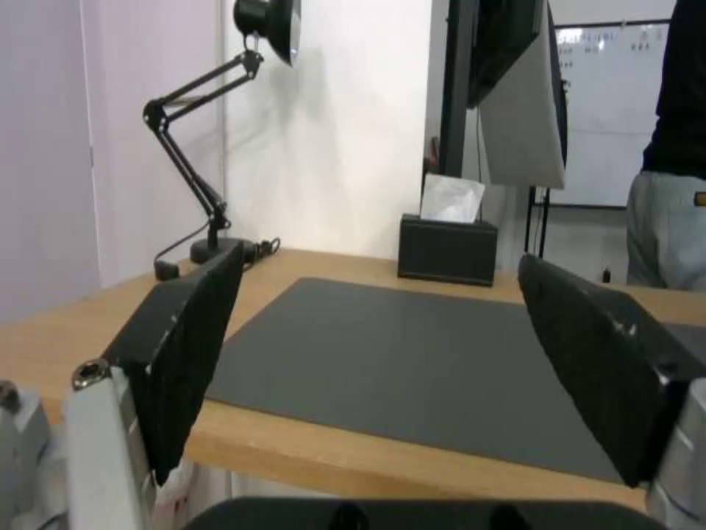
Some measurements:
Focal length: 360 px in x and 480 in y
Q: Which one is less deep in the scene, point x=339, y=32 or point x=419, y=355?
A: Point x=419, y=355
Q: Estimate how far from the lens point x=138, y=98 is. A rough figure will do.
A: 95 cm
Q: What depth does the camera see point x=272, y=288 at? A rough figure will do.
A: 63 cm
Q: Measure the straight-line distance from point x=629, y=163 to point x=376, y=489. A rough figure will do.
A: 314 cm
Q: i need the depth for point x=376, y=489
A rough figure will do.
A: 27 cm
